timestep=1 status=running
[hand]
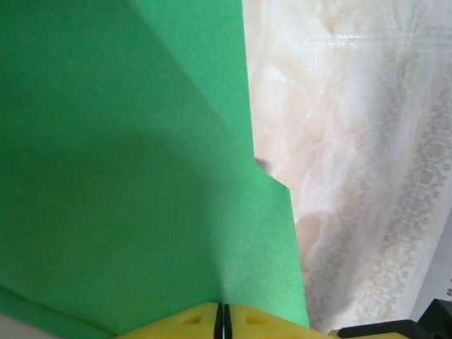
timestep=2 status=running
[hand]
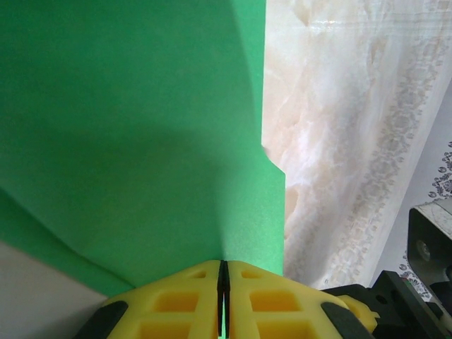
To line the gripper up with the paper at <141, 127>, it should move 1.7 centimetres to the left and 5.5 centimetres up.
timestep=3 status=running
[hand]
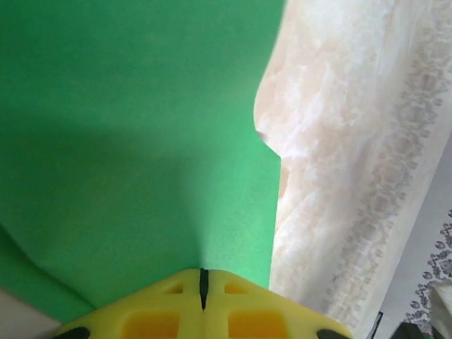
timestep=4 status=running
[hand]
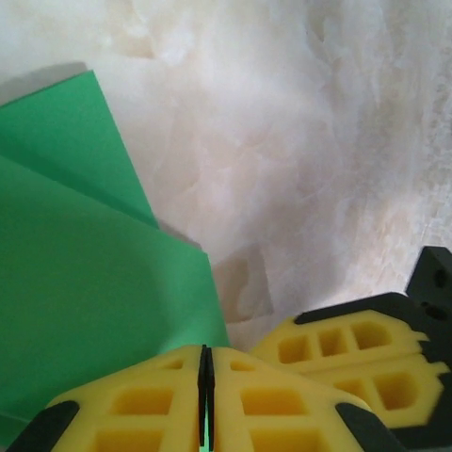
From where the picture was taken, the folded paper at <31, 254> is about 7.2 centimetres away.
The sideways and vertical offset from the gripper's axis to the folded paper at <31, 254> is 3.5 centimetres to the left and 3.6 centimetres up.
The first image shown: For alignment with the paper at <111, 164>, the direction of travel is left.
